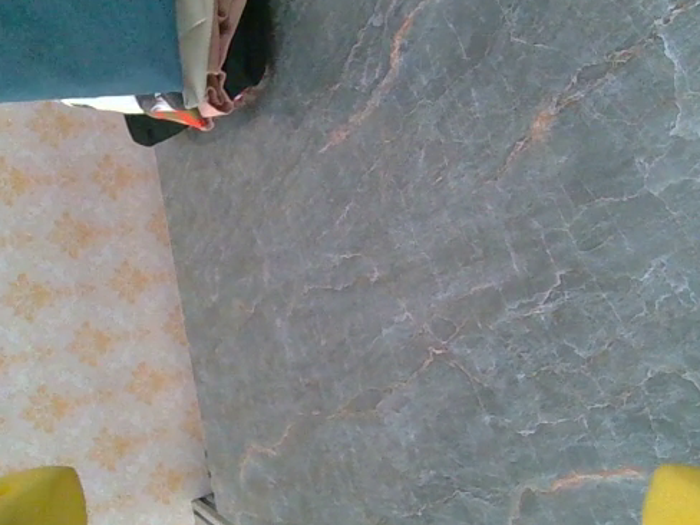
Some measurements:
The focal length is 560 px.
**Which is further off, the spot at column 89, row 386 or the spot at column 636, row 231?**
the spot at column 89, row 386

**Say the depth of the spot at column 646, row 479. A rough figure will do. Spell it out.**
two hundred forty-five millimetres

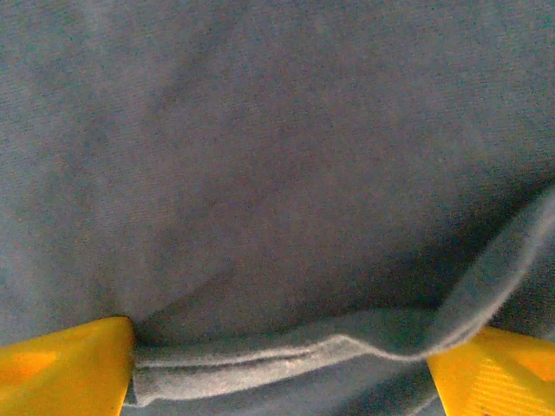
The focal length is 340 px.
**Which is further off, the spot at column 154, row 367 or the spot at column 474, row 83?**
the spot at column 154, row 367

**Say the depth of the spot at column 293, row 163. A rough figure will do. Spell it out.**
seventy-five millimetres

